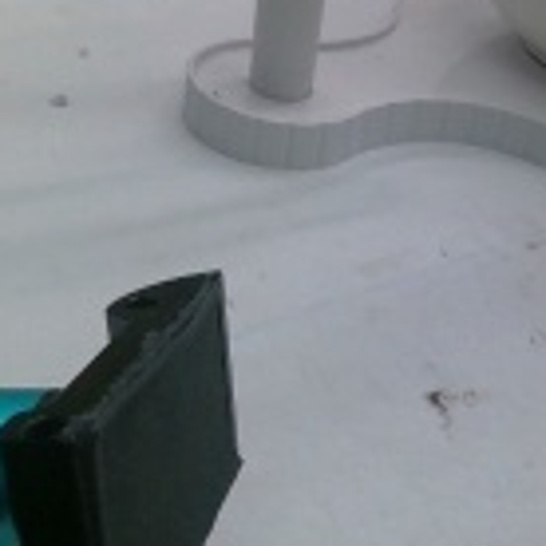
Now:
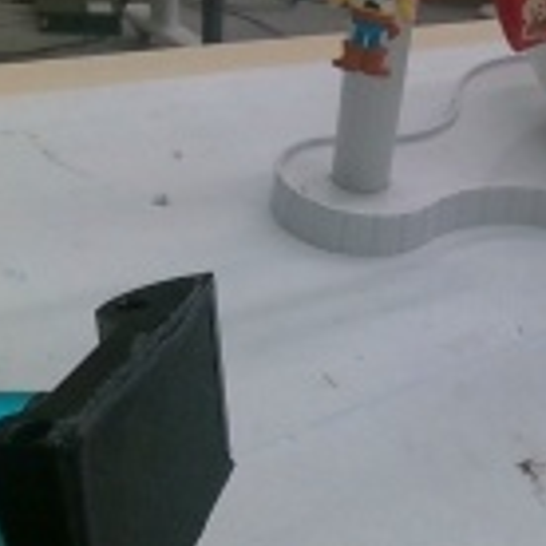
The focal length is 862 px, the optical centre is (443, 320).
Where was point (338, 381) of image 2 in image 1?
[235, 301]
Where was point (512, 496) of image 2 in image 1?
[417, 429]
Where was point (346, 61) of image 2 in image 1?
out of view
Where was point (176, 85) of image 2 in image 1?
out of view
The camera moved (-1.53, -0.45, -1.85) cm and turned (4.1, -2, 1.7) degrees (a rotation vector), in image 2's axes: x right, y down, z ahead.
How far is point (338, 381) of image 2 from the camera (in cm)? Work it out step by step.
Same point in image 1: (235, 301)
Lens distortion: small
Corrected for the turn = (235, 301) rotated by (-4.1, 2, -1.7) degrees = (267, 368)
Disparity in x = 267 − 338 = -71 px
Pixels from centre = 267 − 443 = -176 px
Depth = (focal length × move right − pixels from centre × move ahead) ÷ disparity = (862 × (-1.53) − (-176) × (-1.85)) ÷ (-71) = (-1318.86 − 325.6) ÷ (-71) = -1644.46 ÷ (-71) = 23.2 cm
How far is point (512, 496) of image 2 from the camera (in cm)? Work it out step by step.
Same point in image 1: (417, 429)
Lens distortion: small
Corrected for the turn = (417, 429) rotated by (-4.1, 2, -1.7) degrees = (451, 493)
Disparity in x = 451 − 512 = -61 px
Pixels from centre = 451 − 443 = 8 px
Depth = (focal length × move right − pixels from centre × move ahead) ÷ disparity = (862 × (-1.53) − 8 × (-1.85)) ÷ (-61) = (-1318.86 − (-14.8)) ÷ (-61) = -1304.06 ÷ (-61) = 21.4 cm
